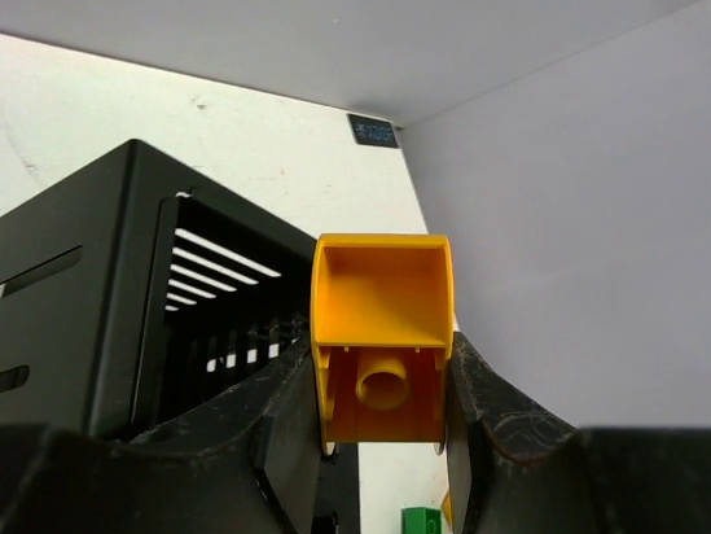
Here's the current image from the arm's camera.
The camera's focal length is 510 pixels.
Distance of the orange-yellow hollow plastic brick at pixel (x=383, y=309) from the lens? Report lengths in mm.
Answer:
Around 125 millimeters.
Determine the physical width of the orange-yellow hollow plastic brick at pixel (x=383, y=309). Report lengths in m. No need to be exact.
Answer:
Around 0.03 meters.
